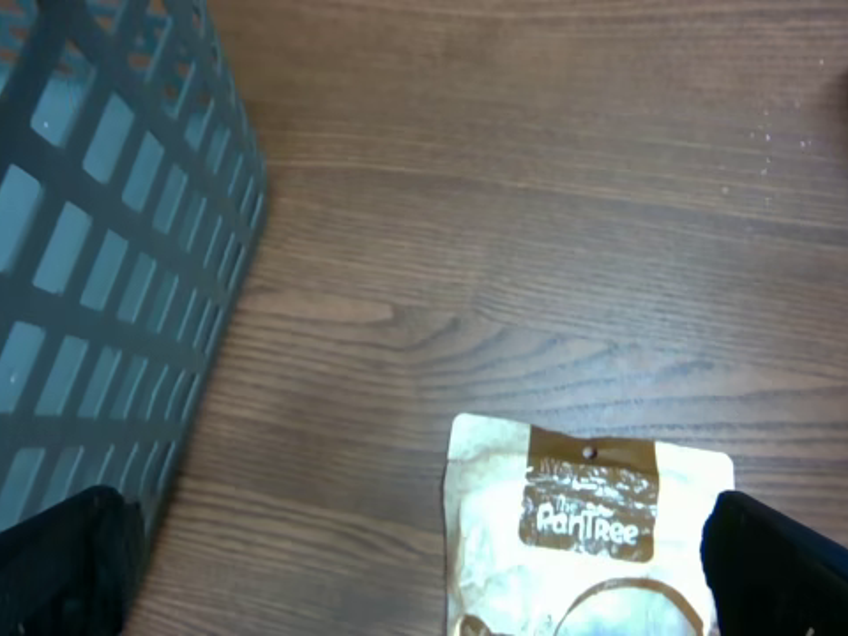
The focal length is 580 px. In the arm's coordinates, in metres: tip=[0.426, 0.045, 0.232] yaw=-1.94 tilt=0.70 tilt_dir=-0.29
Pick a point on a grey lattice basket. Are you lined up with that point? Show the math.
Grey lattice basket: at (53, 179)
Going straight down, the gripper lands at: (430, 480)
Offset right in the image ~ -0.104 m
Offset up in the image ~ 0.087 m
Image right, in the arm's axes = (cos(yaw), sin(yaw)) = (cos(-1.94), sin(-1.94)) = (-0.361, -0.933)
Image up, in the arm's axes = (-sin(yaw), cos(yaw)) = (0.933, -0.361)
Move = offset right * image right + offset up * image up = -0.104 * (-0.361, -0.933) + 0.087 * (0.933, -0.361) = (0.119, 0.066) m
Goal = tip + move = (0.426, 0.045) + (0.119, 0.066) = (0.545, 0.111) m
Distance to move = sqrt(0.119**2 + 0.066**2) = 0.136 m
Lined up (within 0.02 m)? 0.136 >= 0.02, so no
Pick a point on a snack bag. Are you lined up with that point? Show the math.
Snack bag: at (575, 513)
Going straight down, the gripper lands at: (430, 480)
Offset right in the image ~ 0.079 m
Offset up in the image ~ -0.016 m
Image right, in the arm's axes = (cos(yaw), sin(yaw)) = (cos(-1.94), sin(-1.94)) = (-0.361, -0.933)
Image up, in the arm's axes = (-sin(yaw), cos(yaw)) = (0.933, -0.361)
Move = offset right * image right + offset up * image up = 0.079 * (-0.361, -0.933) + (-0.016) * (0.933, -0.361) = (-0.043, -0.068) m
Goal = tip + move = (0.426, 0.045) + (-0.043, -0.068) = (0.383, -0.023) m
Distance to move = sqrt((-0.043)**2 + (-0.068)**2) = 0.080 m
Lined up (within 0.02 m)? 0.080 >= 0.02, so no
